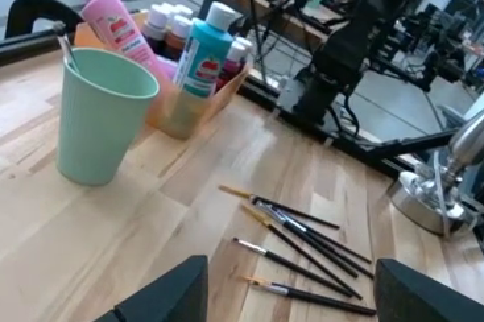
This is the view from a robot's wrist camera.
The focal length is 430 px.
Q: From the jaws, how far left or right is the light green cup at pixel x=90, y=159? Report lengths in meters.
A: Left by 0.159 meters
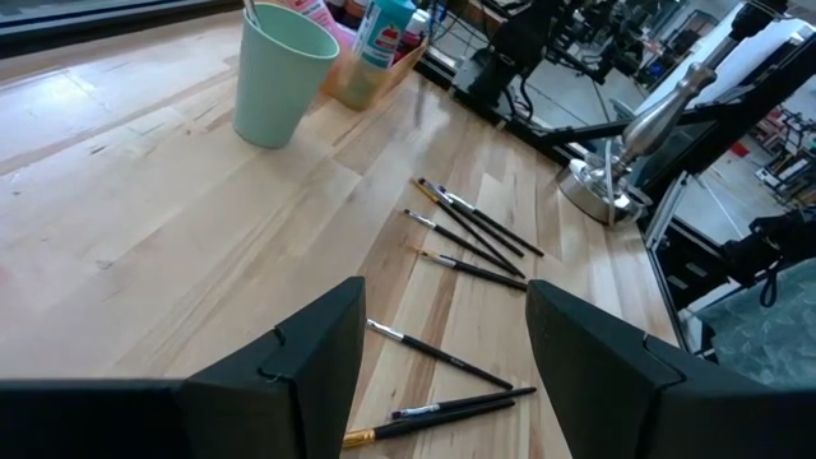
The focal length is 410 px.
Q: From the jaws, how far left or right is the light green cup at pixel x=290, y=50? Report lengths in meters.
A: Left by 0.105 meters
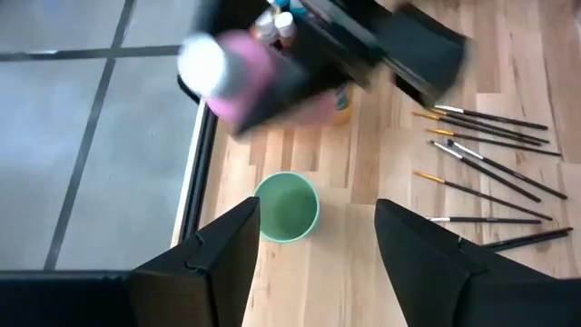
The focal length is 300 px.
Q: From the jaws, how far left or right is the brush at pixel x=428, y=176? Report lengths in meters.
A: Right by 0.180 meters
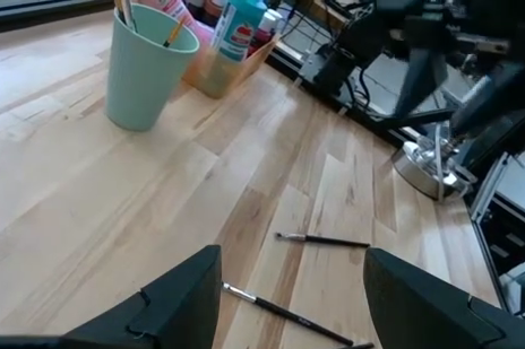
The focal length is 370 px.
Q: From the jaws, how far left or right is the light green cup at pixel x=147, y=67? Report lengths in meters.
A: Left by 0.117 meters
